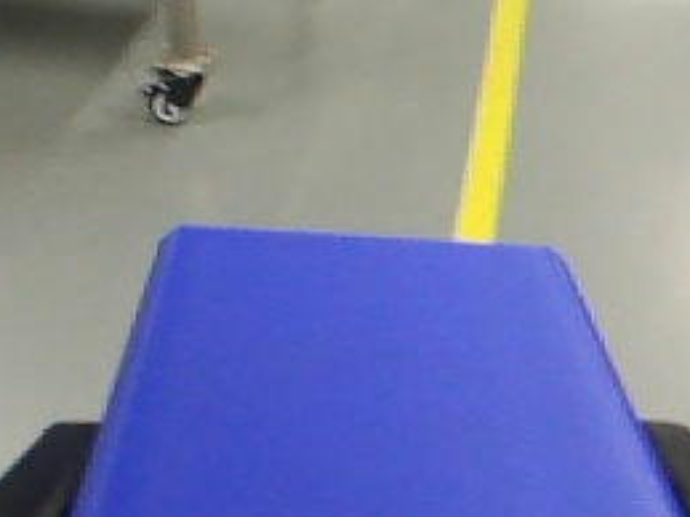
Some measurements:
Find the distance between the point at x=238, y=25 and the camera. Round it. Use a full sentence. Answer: The point at x=238, y=25 appears at a camera distance of 2.3 meters.
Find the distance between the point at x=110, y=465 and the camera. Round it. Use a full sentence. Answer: The point at x=110, y=465 appears at a camera distance of 0.1 meters.
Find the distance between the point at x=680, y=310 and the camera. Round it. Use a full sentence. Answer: The point at x=680, y=310 appears at a camera distance of 1.7 meters.
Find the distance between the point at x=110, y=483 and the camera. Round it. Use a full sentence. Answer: The point at x=110, y=483 appears at a camera distance of 0.1 meters.
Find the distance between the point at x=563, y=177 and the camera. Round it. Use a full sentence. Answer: The point at x=563, y=177 appears at a camera distance of 1.9 meters.
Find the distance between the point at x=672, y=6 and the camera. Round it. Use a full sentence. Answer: The point at x=672, y=6 appears at a camera distance of 2.4 meters.
